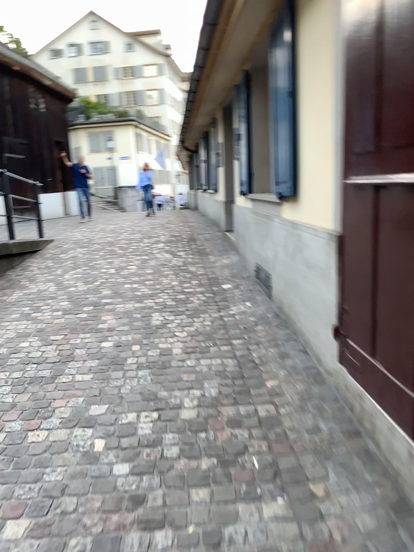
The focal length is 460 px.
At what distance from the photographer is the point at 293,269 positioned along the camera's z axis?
320cm

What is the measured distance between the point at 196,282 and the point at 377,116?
133 inches

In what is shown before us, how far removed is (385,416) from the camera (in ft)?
6.15

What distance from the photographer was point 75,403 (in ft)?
8.56

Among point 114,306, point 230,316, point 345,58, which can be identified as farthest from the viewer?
point 114,306

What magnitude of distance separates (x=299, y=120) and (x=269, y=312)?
5.53ft

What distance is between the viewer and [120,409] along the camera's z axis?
99.4 inches

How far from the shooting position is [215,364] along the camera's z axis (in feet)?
9.94

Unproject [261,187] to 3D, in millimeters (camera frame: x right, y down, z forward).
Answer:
(521, -781, 4332)

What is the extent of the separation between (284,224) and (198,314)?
3.76 ft

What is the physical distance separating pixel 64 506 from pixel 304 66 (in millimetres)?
2606

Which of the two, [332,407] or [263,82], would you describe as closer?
[332,407]

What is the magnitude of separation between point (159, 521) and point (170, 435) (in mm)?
555

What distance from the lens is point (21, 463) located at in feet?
6.91

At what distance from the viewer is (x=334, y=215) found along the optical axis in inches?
94.0

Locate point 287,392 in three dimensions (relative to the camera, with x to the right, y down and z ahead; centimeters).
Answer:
(46, 70, 261)

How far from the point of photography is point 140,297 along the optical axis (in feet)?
14.8

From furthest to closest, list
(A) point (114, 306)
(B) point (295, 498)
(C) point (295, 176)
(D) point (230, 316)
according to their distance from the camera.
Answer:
(A) point (114, 306) → (D) point (230, 316) → (C) point (295, 176) → (B) point (295, 498)

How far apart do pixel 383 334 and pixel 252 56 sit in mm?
3544

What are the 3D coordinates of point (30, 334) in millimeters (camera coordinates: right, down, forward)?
(-1427, 522, 3705)

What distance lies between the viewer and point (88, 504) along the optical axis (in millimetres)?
1844

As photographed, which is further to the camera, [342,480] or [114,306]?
[114,306]

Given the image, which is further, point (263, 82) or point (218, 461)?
point (263, 82)
